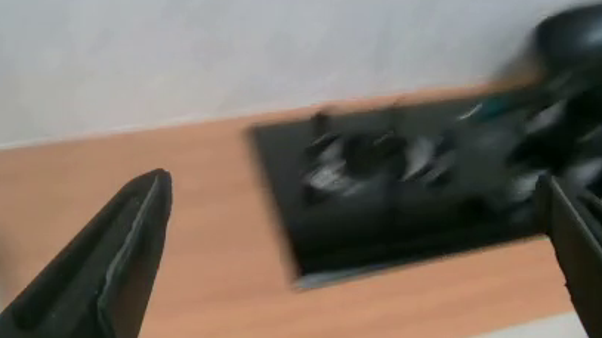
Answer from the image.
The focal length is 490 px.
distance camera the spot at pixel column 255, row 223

Estimated at 0.604 metres.

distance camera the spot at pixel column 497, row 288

Estimated at 0.475 metres.

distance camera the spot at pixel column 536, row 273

Estimated at 0.485 metres.

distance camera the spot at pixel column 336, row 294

Estimated at 0.484 metres.

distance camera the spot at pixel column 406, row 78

Estimated at 0.948 metres.

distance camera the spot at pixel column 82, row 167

Estimated at 0.772 metres.

